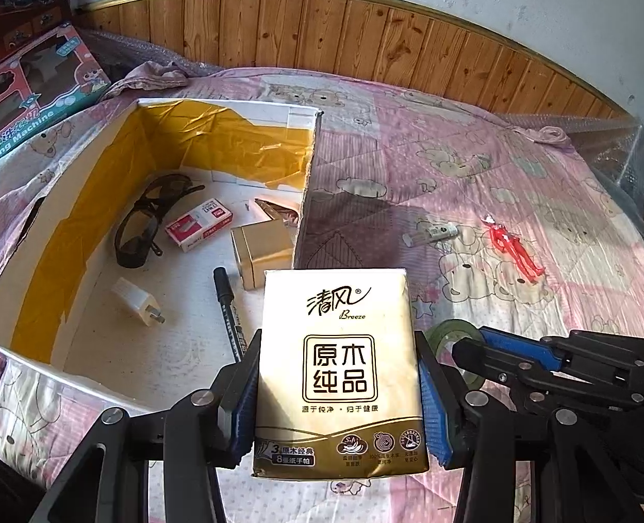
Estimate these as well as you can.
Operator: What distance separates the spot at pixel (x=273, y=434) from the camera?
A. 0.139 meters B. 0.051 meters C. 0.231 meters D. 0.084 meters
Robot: D. 0.084 meters
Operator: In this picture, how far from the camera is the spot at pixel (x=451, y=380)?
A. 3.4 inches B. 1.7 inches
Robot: A. 3.4 inches
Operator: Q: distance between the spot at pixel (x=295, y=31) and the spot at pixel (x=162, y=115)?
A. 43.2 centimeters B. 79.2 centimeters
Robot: A. 43.2 centimeters
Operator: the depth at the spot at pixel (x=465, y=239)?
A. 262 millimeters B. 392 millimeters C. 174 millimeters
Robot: B. 392 millimeters
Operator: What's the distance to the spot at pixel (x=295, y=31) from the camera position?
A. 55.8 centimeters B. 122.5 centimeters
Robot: A. 55.8 centimeters
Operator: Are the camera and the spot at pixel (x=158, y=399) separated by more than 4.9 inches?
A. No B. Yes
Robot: B. Yes
